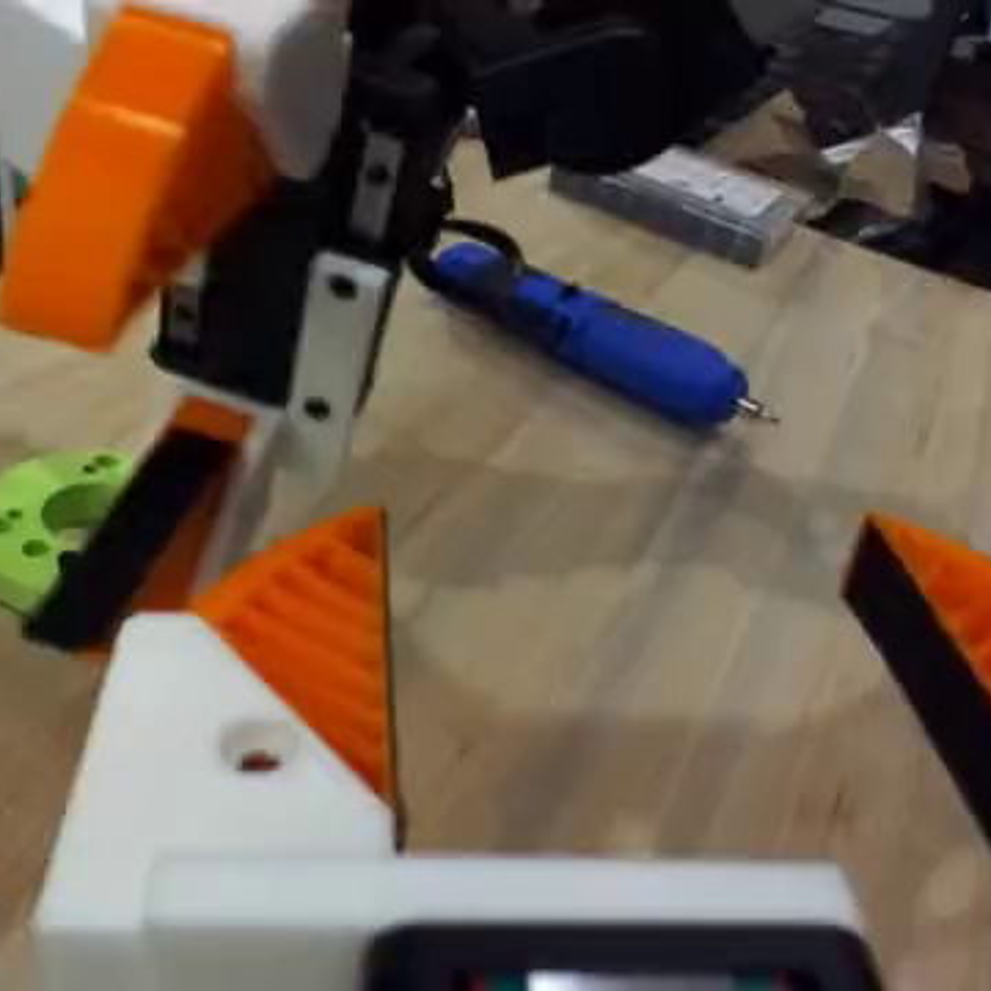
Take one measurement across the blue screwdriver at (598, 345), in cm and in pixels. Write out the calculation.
Actual size: about 4.3 cm
Endpoints: (583, 376), (618, 307)
Size in the image = sqrt((618 - 583)^2 + (376 - 307)^2) = 77 px
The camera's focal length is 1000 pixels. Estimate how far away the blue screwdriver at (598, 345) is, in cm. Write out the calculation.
Distance from the camera = focal length * actual size / size in the image = 1000 * 4.3 / 77 = 55.8 cm
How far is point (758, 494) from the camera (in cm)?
52.6
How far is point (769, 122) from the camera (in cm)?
138.0
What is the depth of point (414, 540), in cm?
44.5
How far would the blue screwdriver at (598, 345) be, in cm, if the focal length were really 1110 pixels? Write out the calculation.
Distance from the camera = focal length * actual size / size in the image = 1110 * 4.3 / 77 = 62.0 cm
